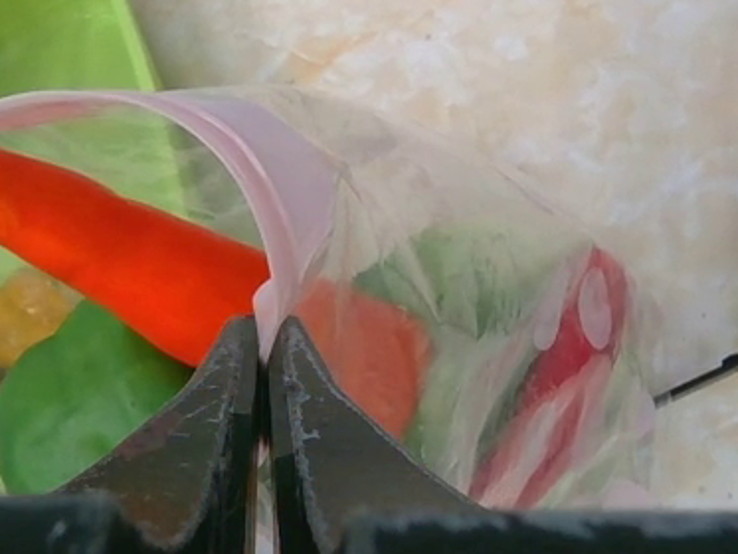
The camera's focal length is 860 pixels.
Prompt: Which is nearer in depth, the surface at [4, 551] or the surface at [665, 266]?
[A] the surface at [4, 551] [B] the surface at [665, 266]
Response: [A] the surface at [4, 551]

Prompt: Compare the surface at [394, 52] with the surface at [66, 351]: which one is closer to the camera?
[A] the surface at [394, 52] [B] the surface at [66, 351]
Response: [B] the surface at [66, 351]

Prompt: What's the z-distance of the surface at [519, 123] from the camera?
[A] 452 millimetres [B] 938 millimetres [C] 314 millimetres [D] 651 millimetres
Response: [A] 452 millimetres

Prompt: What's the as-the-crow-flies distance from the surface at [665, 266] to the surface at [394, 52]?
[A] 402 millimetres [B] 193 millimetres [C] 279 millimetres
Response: [B] 193 millimetres

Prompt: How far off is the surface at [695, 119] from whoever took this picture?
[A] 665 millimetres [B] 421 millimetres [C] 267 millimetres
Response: [B] 421 millimetres

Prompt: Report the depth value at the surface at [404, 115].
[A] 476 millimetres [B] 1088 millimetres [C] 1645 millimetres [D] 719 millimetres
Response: [A] 476 millimetres

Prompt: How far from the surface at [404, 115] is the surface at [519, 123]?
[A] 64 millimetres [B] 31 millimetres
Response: [A] 64 millimetres

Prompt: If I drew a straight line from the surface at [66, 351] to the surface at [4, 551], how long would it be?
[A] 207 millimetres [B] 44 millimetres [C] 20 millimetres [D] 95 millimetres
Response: [A] 207 millimetres

